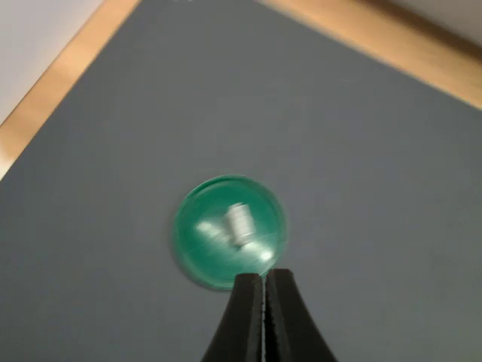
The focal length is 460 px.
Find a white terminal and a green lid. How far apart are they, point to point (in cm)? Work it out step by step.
White terminal: pixel (242, 222), depth ~ 36.7 cm
Green lid: pixel (212, 252), depth ~ 35.5 cm
Offset in the image plane ~ 3.2 cm
Depth offset = 36.7 - 35.5 = 1.2 cm
Straight-line distance = sqrt(offset in the image plane**2 + depth offset**2) = sqrt(3.2**2 + 1.2**2) = 3.4 cm
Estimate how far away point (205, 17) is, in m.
0.437
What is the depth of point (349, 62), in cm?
43.7
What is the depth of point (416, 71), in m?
0.451
